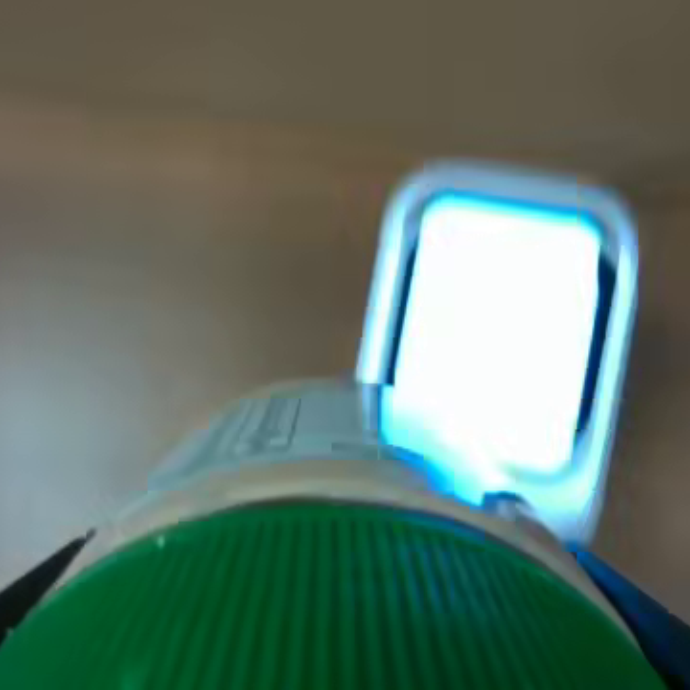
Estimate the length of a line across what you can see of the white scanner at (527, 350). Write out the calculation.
Physical size ≈ 9.0 cm
Opposite edges: (365, 322), (625, 368)
Size in the image = sqrt((625 - 365)^2 + (368 - 322)^2) = 264 px
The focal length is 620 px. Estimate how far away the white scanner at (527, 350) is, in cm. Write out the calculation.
Distance = focal length * physical size / size in the image = 620 * 9.0 / 264 = 21.1 cm
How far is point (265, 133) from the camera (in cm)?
33.4
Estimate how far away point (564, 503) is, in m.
0.209
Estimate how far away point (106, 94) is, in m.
0.348
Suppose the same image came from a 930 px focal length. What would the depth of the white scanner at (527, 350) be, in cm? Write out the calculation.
Distance = focal length * physical size / size in the image = 930 * 9.0 / 264 = 31.7 cm
